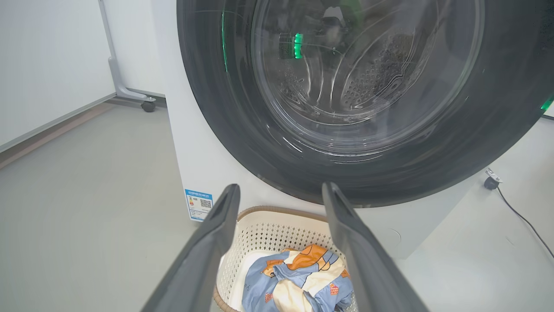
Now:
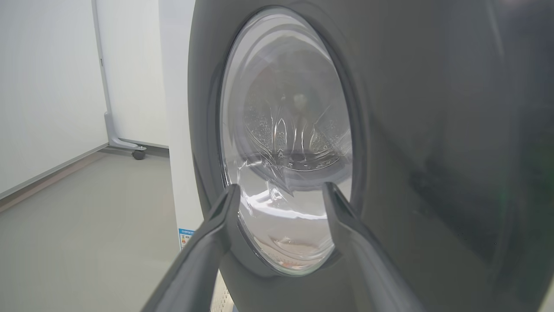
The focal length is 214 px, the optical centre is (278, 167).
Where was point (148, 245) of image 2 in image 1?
[155, 204]
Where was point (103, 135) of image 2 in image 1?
[110, 84]
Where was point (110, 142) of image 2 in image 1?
[117, 92]
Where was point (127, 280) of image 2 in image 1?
[133, 240]
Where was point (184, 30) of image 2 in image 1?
out of view
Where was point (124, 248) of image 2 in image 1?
[130, 207]
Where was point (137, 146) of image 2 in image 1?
[146, 97]
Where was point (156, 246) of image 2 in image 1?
[163, 206]
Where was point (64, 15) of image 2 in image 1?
out of view
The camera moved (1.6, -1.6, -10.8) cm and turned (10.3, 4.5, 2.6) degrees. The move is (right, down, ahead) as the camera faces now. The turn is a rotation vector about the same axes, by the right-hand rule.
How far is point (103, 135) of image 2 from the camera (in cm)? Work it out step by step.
In image 1: (110, 84)
Lens distortion: too large to triangulate
Estimated depth ≈ 105.6 cm
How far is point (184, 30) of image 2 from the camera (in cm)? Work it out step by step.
In image 1: out of view, so can't triangulate
Estimated depth ≈ 36.6 cm
